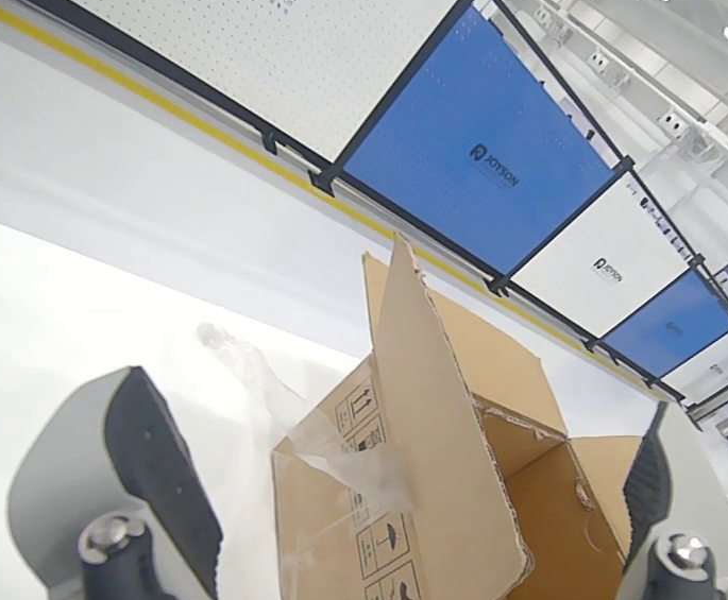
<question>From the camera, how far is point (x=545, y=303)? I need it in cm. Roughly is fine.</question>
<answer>Point (x=545, y=303) sits about 377 centimetres away.</answer>
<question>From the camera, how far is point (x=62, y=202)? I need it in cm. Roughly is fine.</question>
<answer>Point (x=62, y=202) sits about 150 centimetres away.</answer>
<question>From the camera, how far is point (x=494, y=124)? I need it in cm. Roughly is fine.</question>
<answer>Point (x=494, y=124) sits about 274 centimetres away.</answer>
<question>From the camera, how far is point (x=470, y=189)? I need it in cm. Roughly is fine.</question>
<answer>Point (x=470, y=189) sits about 297 centimetres away.</answer>
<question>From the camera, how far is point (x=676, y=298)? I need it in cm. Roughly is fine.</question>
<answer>Point (x=676, y=298) sits about 401 centimetres away.</answer>
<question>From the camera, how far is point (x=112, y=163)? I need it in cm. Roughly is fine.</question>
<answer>Point (x=112, y=163) sits about 176 centimetres away.</answer>
